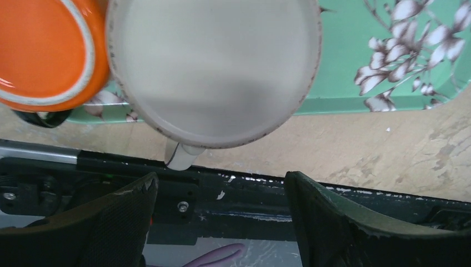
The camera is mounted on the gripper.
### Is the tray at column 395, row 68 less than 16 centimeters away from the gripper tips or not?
No

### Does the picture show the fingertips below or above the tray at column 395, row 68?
Below

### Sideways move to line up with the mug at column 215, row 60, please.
Left 0.3 centimeters

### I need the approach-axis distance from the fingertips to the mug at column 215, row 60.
1.9 centimeters

